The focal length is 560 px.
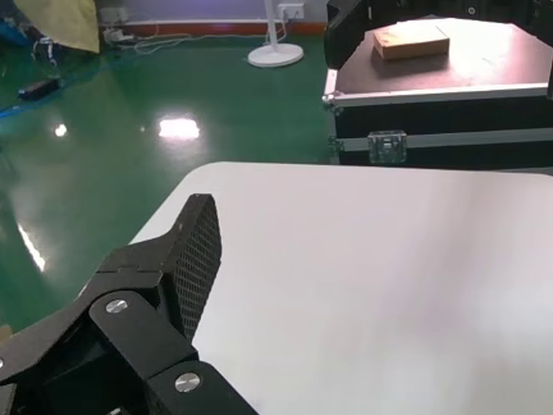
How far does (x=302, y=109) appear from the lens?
2.823 m

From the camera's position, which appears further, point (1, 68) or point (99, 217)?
point (1, 68)

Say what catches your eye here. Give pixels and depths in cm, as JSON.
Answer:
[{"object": "black flight case", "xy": [531, 86], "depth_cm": 153.1}]

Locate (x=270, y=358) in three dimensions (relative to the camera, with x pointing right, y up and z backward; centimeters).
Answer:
(-0.4, -15.2, -57.9)

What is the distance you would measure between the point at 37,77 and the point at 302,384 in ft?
10.615

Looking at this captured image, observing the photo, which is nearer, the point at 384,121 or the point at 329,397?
the point at 329,397

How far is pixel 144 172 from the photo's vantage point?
241.9cm

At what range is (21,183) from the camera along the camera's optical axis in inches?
94.68

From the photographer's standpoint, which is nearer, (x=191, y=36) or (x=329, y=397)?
(x=329, y=397)

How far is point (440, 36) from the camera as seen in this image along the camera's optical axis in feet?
6.014

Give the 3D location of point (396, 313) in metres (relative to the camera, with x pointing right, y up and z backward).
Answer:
(0.131, -0.115, -0.598)

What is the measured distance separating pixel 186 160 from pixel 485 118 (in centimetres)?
133.6

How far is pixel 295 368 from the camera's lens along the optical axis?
22.23 inches

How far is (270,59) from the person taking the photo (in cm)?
325.1

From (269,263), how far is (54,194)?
1848 millimetres

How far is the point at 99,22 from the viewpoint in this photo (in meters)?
3.904

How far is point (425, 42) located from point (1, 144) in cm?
196.1

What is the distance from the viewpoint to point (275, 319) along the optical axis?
620 millimetres
